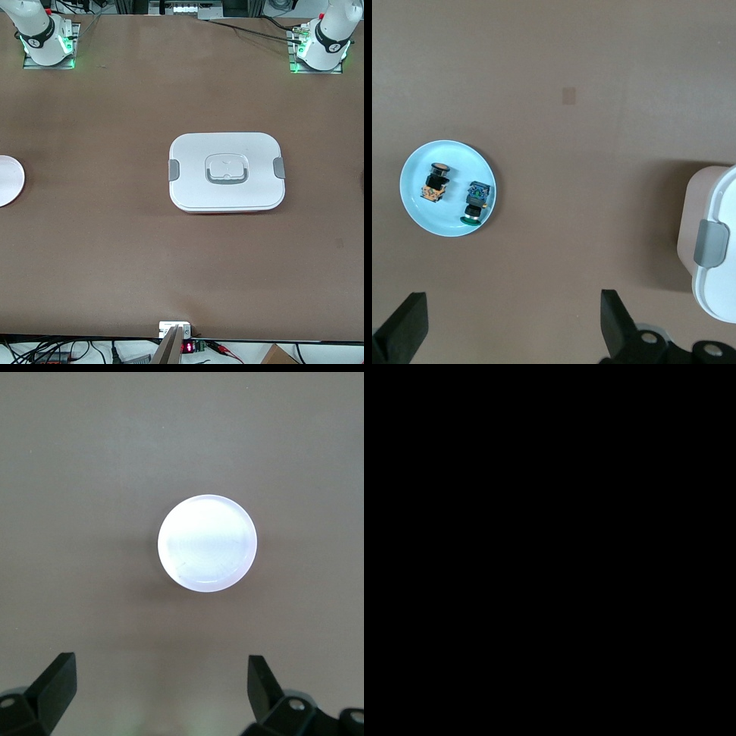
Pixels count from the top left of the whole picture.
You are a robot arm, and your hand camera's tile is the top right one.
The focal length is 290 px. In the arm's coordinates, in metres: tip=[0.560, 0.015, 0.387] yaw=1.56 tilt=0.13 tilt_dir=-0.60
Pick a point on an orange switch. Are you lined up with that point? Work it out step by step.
Orange switch: pixel (435, 184)
Going straight down, the gripper lands at: (544, 177)
Gap right in the image ≈ -0.197 m
Gap up in the image ≈ -0.007 m
Image right, in the arm's axes = (cos(yaw), sin(yaw)) = (cos(1.56), sin(1.56)) = (0.011, 1.000)
Image up, in the arm's axes = (-sin(yaw), cos(yaw)) = (-1.000, 0.011)
Move = gap right · image right + gap up · image up = -0.197 · (0.011, 1.000) + (-0.007) · (-1.000, 0.011) = (0.005, -0.197) m
Target = tip + move = (0.560, 0.015) + (0.005, -0.197) = (0.565, -0.182) m
Length of the move = √(0.005² + (-0.197)²) = 0.197 m
Lined up (within 0.02 m)? 0.197 ≥ 0.02, so no
